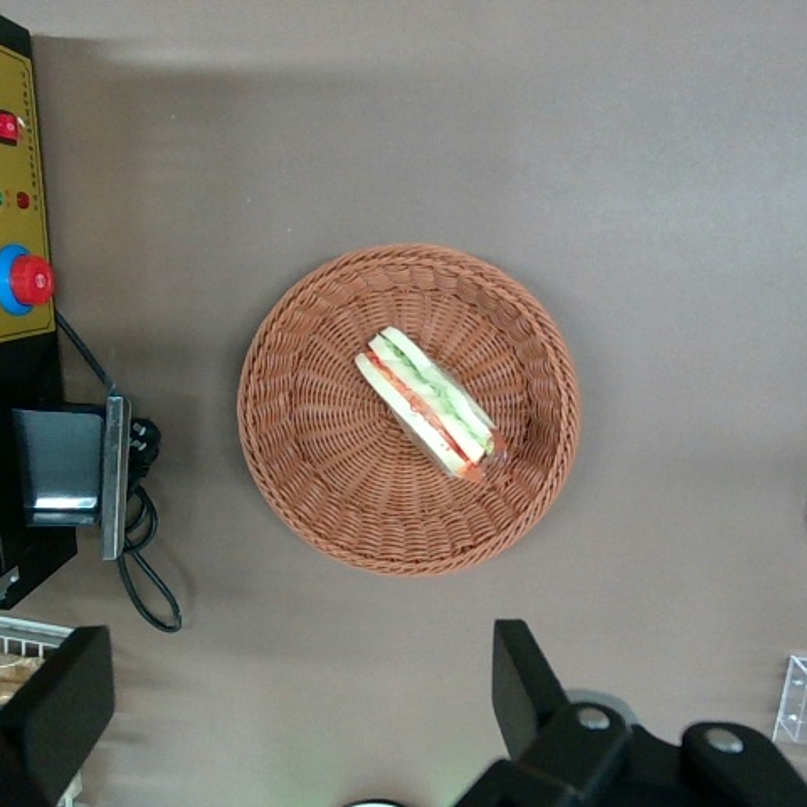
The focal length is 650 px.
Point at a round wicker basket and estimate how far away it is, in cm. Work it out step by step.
Location: (301, 490)
Endpoints: (237, 409), (579, 409)
Size in pixels = 579 - 237 = 342 px
Real size ≈ 29.3 cm
Distance from the camera = focal length × real size / size in pixels = 650 × 29.3 / 342 = 55.7 cm
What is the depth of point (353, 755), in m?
0.718
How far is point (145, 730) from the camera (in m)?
0.732
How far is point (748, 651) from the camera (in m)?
0.651
